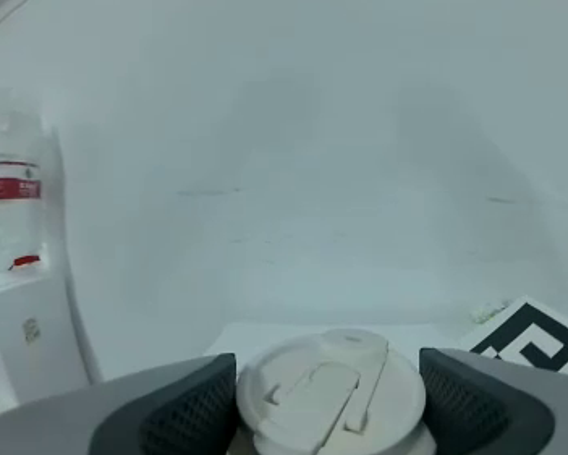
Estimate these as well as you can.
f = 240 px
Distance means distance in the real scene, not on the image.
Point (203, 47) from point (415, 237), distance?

72.8 centimeters

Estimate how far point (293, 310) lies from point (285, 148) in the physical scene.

38.3 centimeters

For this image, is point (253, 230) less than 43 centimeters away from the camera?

no

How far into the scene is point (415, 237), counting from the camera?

51.0 centimeters

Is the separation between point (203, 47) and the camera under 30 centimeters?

no

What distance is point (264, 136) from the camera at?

55.9 centimeters

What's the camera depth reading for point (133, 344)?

64.5 centimeters

